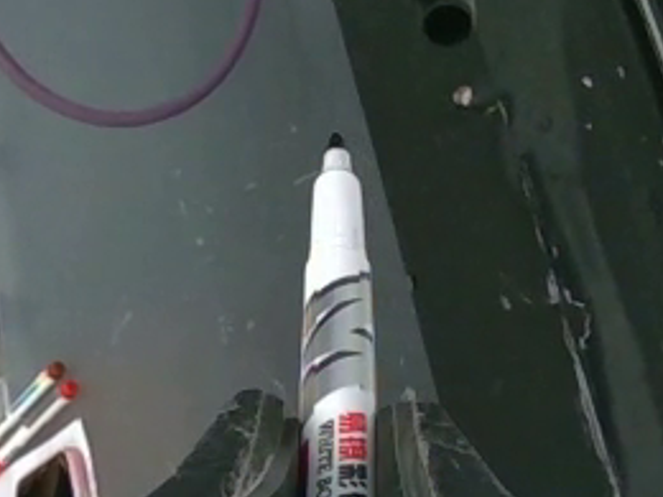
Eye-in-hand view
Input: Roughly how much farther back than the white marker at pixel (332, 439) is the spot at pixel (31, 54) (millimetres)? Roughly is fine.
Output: 618 millimeters.
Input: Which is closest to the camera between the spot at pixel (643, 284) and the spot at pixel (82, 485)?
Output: The spot at pixel (643, 284).
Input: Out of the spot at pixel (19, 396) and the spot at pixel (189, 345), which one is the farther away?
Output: The spot at pixel (19, 396).
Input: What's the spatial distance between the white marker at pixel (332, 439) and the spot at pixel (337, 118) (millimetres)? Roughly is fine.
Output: 388 millimeters.
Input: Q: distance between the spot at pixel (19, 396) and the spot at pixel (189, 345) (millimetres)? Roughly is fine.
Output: 195 millimeters.
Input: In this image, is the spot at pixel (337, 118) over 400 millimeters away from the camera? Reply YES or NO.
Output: YES.
